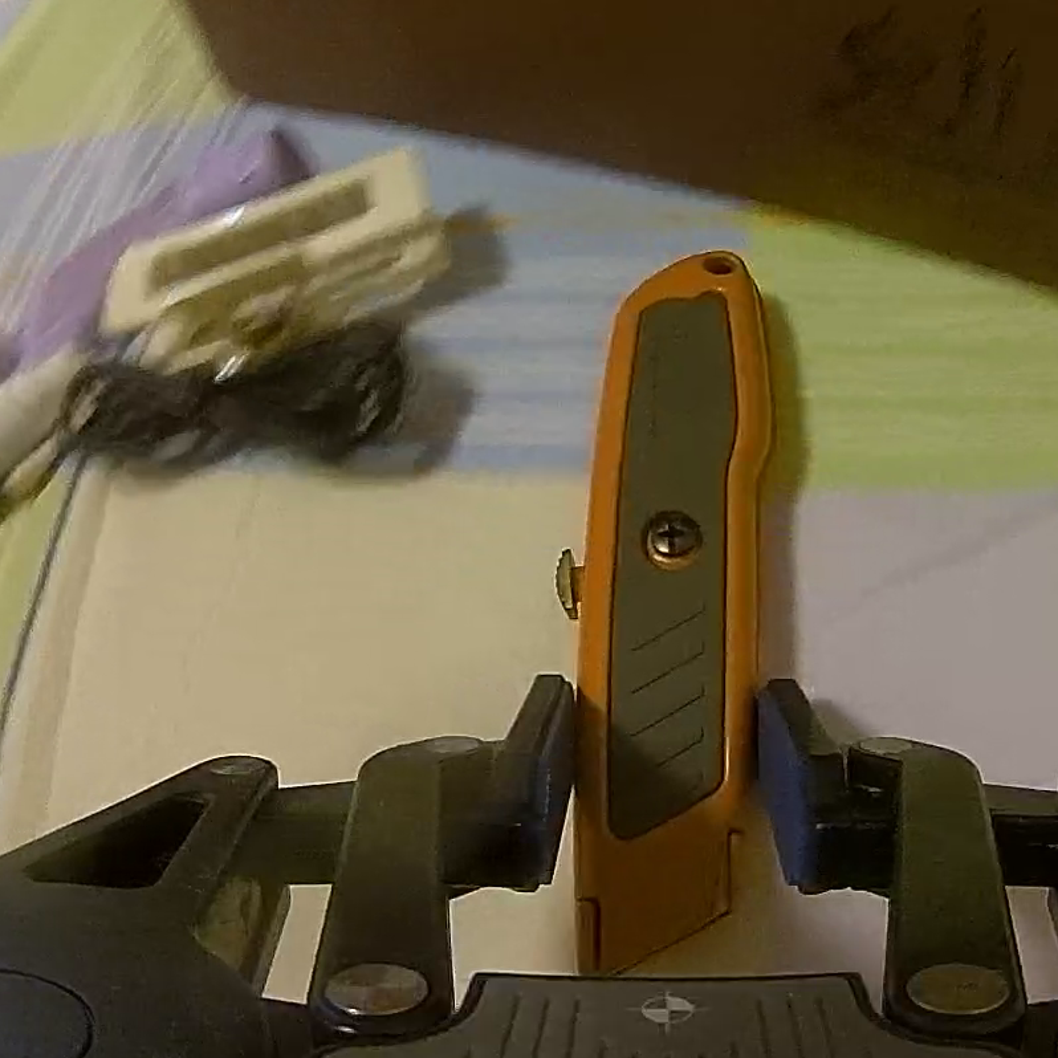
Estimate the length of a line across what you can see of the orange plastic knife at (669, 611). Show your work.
Real size: about 2.9 cm
Endpoints: (567, 606), (757, 617)
Size in pixels = sqrt((757 - 567)^2 + (617 - 606)^2) = 190 px
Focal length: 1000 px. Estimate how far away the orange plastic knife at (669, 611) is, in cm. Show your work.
Depth = focal length * real size / size in pixels = 1000 * 2.9 / 190 = 15.3 cm
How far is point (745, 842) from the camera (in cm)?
14.2
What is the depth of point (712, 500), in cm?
15.5
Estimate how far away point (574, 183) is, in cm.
25.2
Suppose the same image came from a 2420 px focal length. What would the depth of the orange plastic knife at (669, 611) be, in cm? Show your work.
Depth = focal length * real size / size in pixels = 2420 * 2.9 / 190 = 36.9 cm
